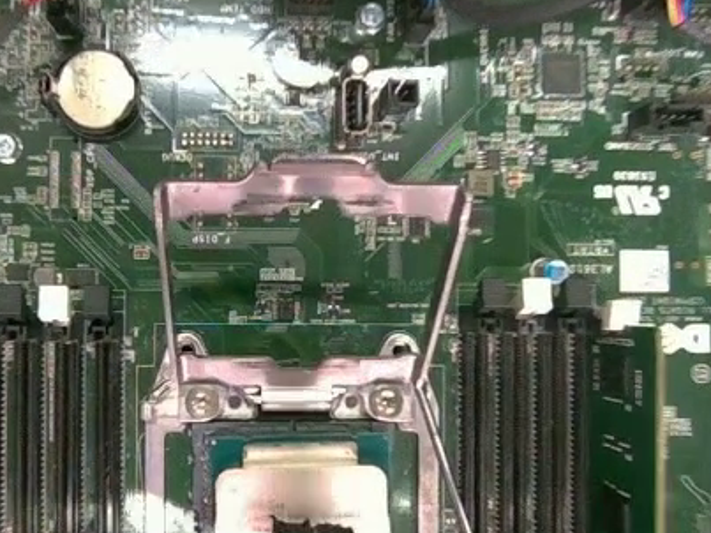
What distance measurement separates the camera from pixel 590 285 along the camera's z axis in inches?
6.94

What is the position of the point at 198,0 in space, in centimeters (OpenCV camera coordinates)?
(-4.2, -7.0, 18.3)

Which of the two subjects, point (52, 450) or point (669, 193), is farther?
point (669, 193)

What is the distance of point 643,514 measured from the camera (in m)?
0.17

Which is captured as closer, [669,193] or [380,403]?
[380,403]

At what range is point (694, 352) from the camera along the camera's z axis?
0.20 m

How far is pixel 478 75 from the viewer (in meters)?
0.19

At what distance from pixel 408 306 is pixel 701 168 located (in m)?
0.09

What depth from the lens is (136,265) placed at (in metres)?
0.18

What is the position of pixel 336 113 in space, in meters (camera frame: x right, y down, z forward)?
(-0.005, -0.040, 0.187)

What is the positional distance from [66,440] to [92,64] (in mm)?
96

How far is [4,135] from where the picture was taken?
0.17 meters

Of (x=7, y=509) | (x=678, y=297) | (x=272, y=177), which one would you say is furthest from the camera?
(x=678, y=297)

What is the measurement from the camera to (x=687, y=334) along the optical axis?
7.85 inches

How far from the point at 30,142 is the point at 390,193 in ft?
0.33

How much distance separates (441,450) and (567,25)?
0.392 feet

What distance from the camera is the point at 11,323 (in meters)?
0.16

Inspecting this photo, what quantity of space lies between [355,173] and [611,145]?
9.7 cm

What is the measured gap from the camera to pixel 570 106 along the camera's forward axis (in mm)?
198

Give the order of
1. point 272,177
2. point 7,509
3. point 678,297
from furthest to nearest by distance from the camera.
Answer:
point 678,297 → point 7,509 → point 272,177

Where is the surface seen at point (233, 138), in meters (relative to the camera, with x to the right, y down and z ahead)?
(-0.032, -0.034, 0.183)

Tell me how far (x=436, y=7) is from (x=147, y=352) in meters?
0.12

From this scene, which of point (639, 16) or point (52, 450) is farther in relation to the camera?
point (639, 16)
